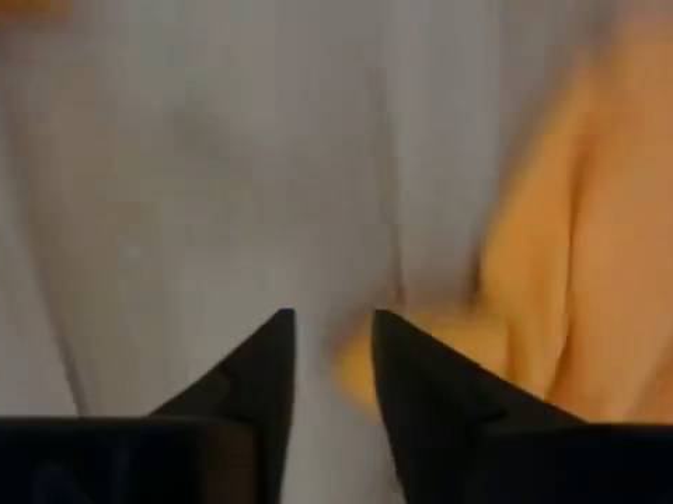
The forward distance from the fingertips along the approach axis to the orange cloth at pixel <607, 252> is 0.088 metres.
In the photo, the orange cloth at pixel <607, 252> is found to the right of the gripper.
